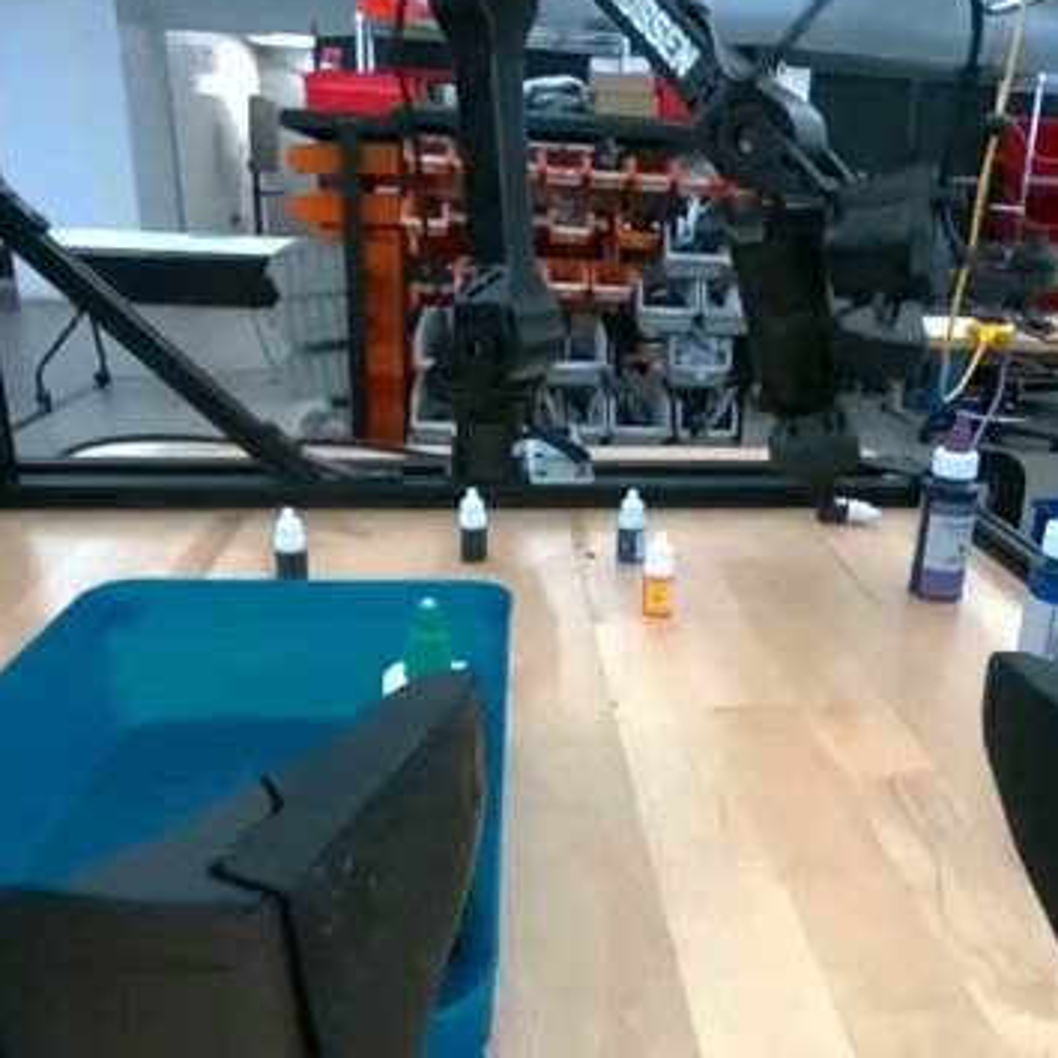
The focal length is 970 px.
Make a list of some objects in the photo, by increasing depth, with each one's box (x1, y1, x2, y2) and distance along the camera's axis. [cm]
- small orange bottle: [643, 532, 675, 616], 59.8 cm
- dark purple bottle: [909, 415, 983, 601], 60.7 cm
- orange storage bin: [616, 212, 663, 260], 225.3 cm
- red storage bin: [305, 69, 403, 117], 243.0 cm

